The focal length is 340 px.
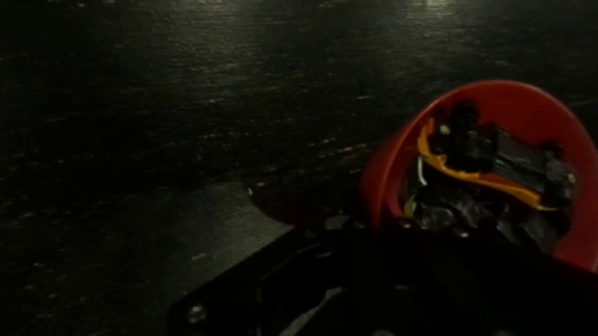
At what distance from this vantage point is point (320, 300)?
122 millimetres

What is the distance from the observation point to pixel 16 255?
15.1 cm

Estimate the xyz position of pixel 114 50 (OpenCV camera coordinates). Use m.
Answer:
(-0.088, -0.057, 0.162)

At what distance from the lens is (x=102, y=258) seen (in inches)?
6.53

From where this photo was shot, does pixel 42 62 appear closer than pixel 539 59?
Yes

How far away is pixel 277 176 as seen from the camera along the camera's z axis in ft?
0.664

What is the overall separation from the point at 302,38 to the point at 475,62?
0.151 metres

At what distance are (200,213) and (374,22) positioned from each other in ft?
0.534

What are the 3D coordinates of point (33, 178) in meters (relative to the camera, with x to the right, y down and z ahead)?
(-0.119, 0.004, 0.152)

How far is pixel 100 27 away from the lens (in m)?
0.159

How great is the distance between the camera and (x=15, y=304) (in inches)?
6.01

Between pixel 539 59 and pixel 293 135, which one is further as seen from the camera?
pixel 539 59

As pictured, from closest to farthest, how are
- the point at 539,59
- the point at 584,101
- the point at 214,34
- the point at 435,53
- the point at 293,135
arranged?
the point at 214,34 → the point at 293,135 → the point at 435,53 → the point at 539,59 → the point at 584,101

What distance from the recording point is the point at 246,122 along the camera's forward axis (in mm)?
192

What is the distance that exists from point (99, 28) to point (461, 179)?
0.182 m

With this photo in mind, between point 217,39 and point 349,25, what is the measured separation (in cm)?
8.5

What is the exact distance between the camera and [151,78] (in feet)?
0.556
